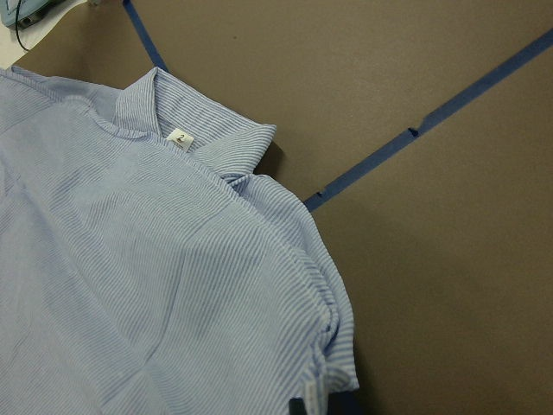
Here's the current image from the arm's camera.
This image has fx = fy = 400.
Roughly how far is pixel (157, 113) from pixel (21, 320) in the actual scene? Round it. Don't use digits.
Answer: twenty centimetres
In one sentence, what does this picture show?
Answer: It shows a blue and white striped shirt lying on a brown surface marked with blue tape.
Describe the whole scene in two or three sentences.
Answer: A light blue and white striped shirt lies spread on a flat brown surface, with its collar toward the top of the view and a small white label inside the neck. Strips of blue tape run across the brown surface. Part of a bluish object with a dark cord shows in the top left corner.
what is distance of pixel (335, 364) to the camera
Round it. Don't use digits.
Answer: seventeen centimetres
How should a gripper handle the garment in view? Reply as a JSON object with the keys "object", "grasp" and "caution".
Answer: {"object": "striped shirt", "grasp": "pinch a raised fold or the edge of the collar, then lift slowly", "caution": "the fabric is soft and can bunch up, so avoid dragging it or pulling on the label"}
